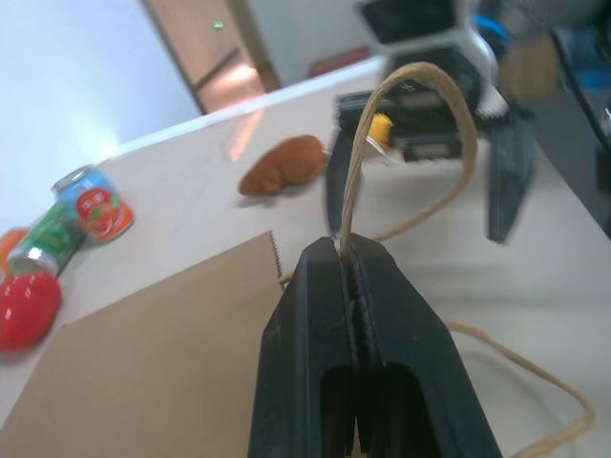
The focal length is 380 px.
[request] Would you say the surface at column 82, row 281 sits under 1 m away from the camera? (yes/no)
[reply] Yes
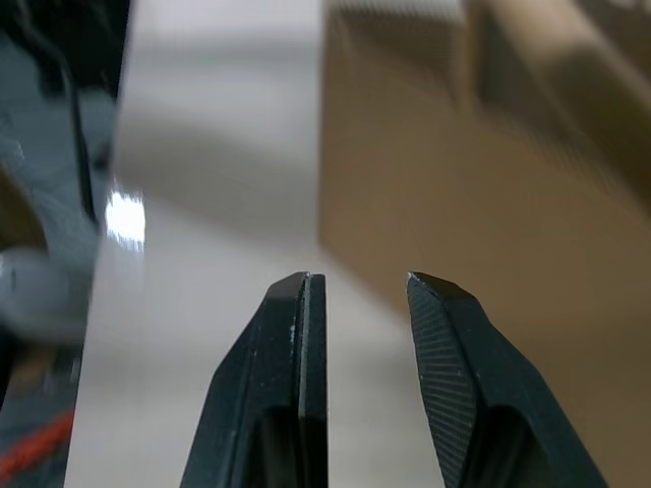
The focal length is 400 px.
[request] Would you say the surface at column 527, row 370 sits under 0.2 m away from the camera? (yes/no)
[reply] Yes
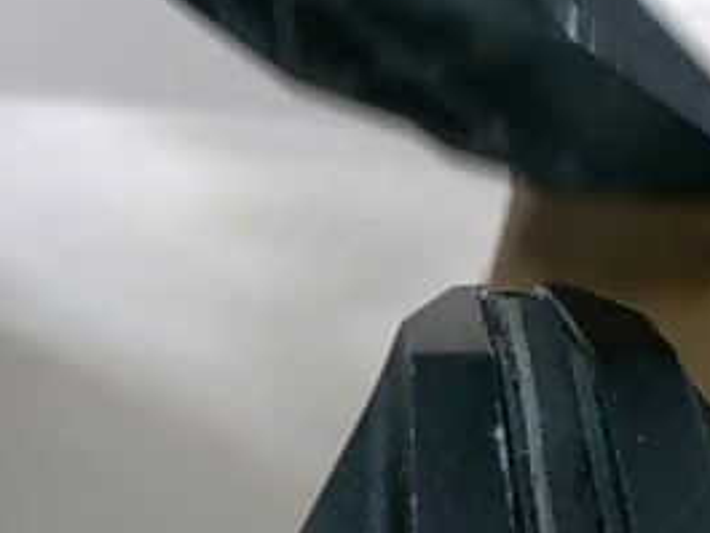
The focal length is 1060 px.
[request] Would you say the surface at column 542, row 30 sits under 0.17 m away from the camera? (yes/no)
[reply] Yes
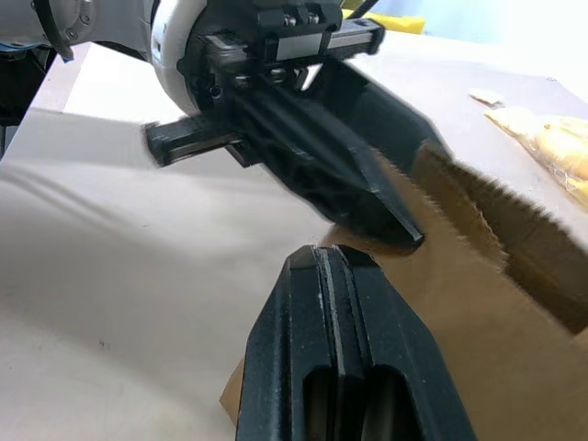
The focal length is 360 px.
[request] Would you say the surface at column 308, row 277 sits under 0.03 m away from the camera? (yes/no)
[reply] No
